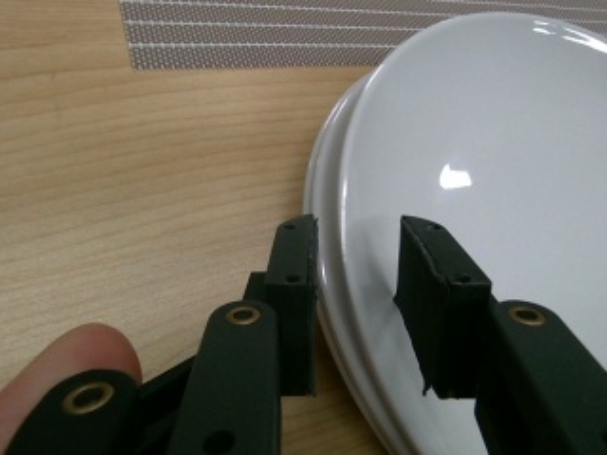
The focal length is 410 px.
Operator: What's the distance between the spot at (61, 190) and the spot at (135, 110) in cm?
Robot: ~3.9 cm
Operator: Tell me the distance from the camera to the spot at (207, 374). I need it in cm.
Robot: ~5.6 cm
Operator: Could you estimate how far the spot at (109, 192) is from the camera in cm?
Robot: ~13.3 cm
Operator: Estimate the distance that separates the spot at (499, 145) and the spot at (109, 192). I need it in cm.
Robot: ~15.3 cm
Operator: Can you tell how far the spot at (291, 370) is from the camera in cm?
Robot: ~7.7 cm
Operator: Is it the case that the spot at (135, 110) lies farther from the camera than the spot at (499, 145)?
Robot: no
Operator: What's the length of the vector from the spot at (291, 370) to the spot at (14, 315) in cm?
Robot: ~8.2 cm
